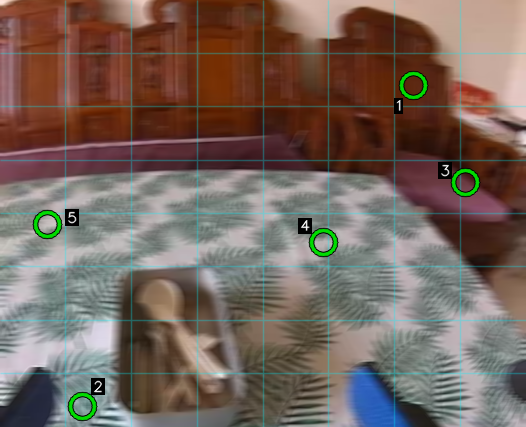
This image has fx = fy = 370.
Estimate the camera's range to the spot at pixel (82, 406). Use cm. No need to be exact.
31 centimetres

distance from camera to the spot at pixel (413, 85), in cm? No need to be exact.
159 centimetres

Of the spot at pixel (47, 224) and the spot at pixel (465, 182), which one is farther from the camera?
the spot at pixel (465, 182)

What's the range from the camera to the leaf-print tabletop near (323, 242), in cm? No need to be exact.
65 centimetres

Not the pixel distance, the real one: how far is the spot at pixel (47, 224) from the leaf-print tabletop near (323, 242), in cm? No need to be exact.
52 centimetres

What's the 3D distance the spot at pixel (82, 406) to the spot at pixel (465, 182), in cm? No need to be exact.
154 centimetres

